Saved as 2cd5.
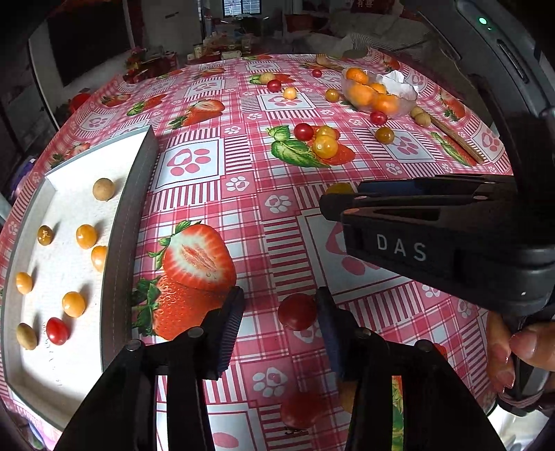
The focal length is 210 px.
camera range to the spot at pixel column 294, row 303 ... 0.11 m.
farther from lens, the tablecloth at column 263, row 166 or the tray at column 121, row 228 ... The tablecloth.
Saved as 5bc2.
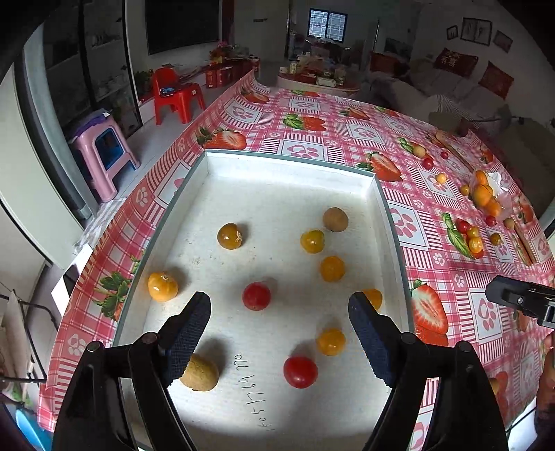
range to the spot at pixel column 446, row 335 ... 0.15 m.
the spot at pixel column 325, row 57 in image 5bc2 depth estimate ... 1.52 m.
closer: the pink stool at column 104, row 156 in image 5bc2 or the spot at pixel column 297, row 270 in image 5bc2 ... The spot at pixel column 297, row 270 in image 5bc2.
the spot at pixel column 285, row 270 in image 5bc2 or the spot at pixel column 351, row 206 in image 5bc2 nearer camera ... The spot at pixel column 285, row 270 in image 5bc2.
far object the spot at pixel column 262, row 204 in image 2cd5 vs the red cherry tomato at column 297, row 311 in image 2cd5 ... The spot at pixel column 262, row 204 in image 2cd5.
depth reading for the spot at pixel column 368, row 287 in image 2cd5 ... 0.13 m.
